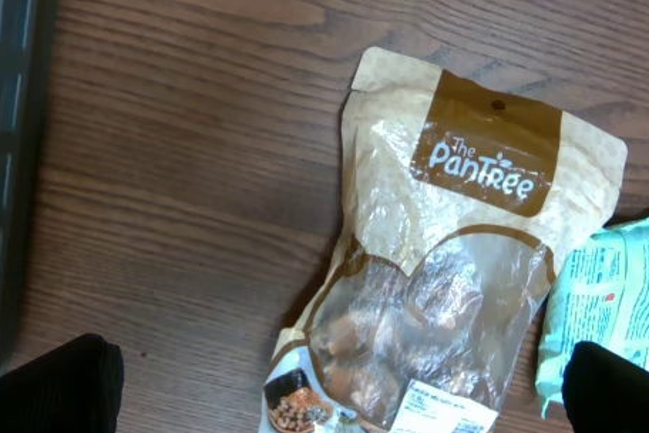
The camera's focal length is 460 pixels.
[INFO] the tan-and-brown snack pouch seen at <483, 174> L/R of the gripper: right
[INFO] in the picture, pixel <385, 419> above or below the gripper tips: below
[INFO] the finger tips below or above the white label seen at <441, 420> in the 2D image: above
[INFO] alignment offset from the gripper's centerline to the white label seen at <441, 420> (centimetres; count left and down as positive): -5.7, 14.5
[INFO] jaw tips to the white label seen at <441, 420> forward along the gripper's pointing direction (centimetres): 10.0
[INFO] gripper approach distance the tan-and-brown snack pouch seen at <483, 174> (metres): 0.144
